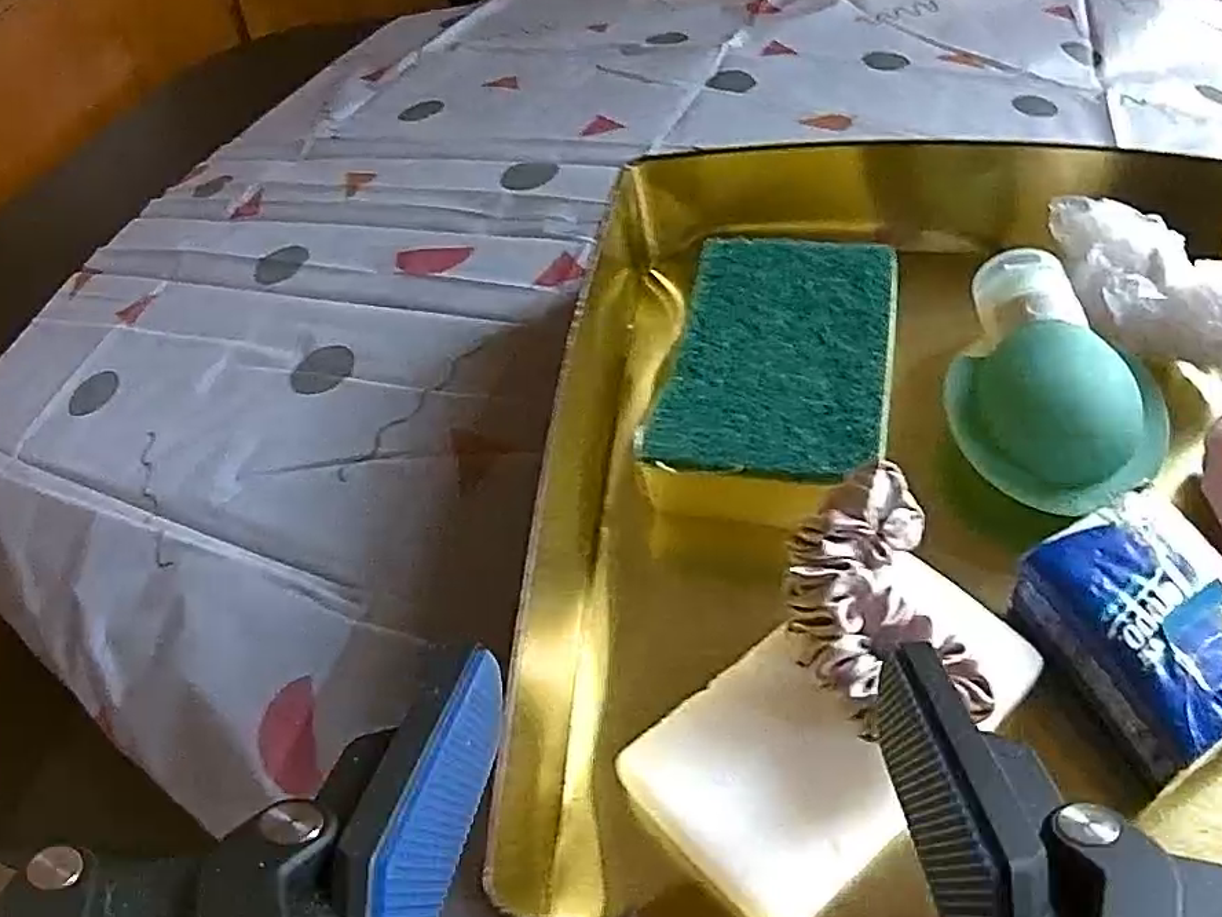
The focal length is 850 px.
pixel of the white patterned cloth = column 322, row 325
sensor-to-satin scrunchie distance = 7.5in
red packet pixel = no red packet visible
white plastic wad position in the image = column 1162, row 284
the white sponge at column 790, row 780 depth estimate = 6.9in
